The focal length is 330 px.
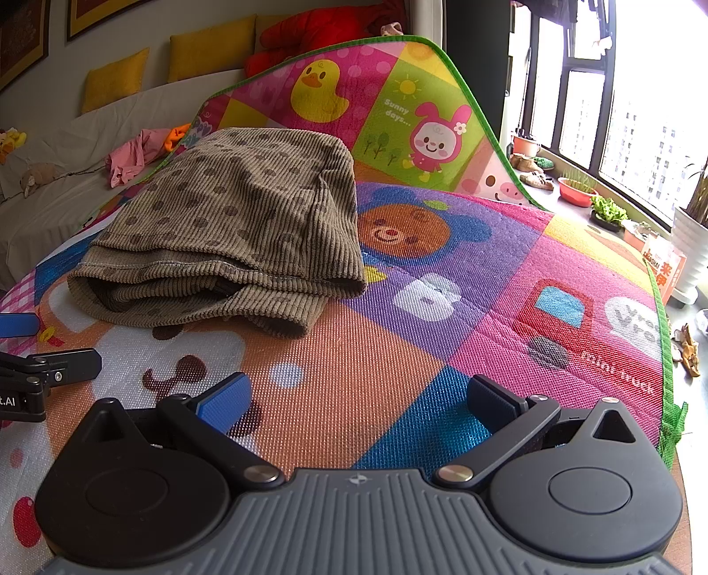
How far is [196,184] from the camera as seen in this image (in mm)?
217

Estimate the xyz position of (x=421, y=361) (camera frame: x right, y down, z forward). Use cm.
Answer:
(3.3, 3.2, 16.8)

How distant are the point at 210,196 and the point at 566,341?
25.9 centimetres

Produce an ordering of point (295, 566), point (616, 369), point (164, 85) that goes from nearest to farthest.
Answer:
point (295, 566) < point (616, 369) < point (164, 85)

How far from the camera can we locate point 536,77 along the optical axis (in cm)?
242.3

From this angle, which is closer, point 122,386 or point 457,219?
point 122,386

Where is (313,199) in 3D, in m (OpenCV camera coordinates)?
(-0.033, -0.075, 0.235)

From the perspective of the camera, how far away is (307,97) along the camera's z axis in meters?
0.496

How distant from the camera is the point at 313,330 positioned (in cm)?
18.5

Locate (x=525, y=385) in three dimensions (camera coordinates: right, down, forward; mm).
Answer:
(87, 45, 153)

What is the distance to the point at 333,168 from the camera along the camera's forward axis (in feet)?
0.879

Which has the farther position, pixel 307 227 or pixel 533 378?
pixel 307 227

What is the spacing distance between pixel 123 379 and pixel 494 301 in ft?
0.771

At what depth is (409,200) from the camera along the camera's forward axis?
0.309 m

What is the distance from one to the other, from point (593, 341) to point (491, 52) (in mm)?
1085

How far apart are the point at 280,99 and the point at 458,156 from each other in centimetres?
34.4

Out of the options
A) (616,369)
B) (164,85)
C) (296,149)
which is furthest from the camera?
(164,85)

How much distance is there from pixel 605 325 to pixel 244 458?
23.4cm

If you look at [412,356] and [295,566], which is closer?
[295,566]

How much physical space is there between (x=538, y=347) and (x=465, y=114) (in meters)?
0.453

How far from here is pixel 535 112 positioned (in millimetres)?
2648

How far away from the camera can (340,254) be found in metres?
0.199

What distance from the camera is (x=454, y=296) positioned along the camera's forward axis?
0.692 feet
